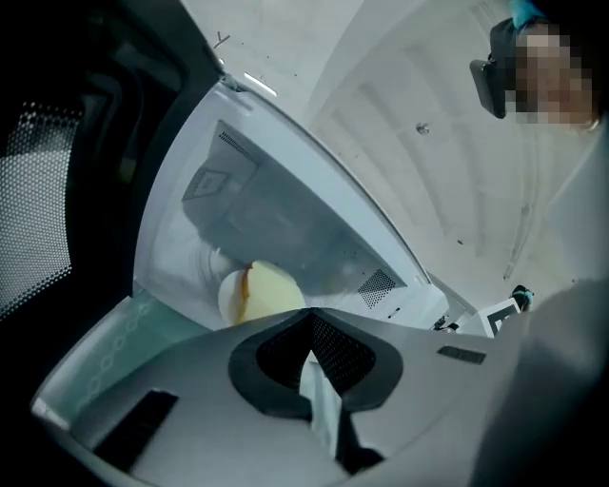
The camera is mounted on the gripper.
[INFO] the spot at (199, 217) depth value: 21.6 centimetres
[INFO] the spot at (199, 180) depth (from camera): 16.5 centimetres
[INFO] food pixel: (262, 289)
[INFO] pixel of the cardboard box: not visible
